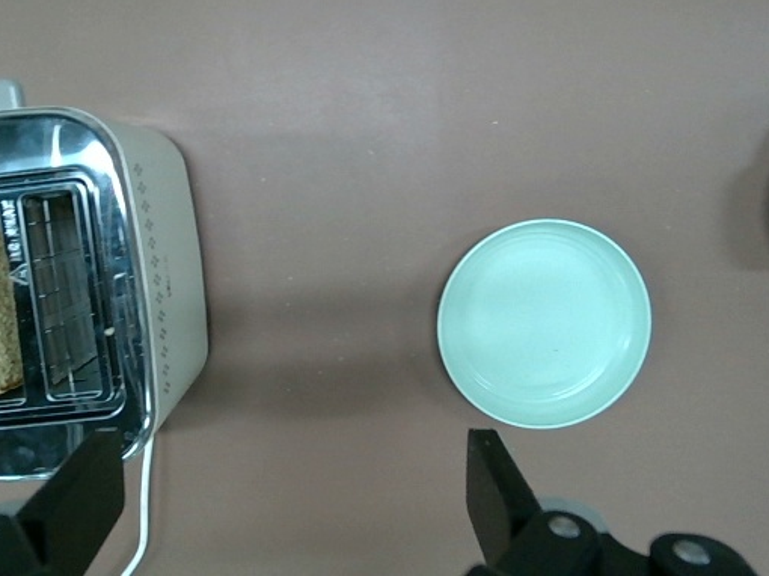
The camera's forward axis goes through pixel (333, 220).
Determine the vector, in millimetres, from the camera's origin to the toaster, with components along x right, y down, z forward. (-124, 52, 448)
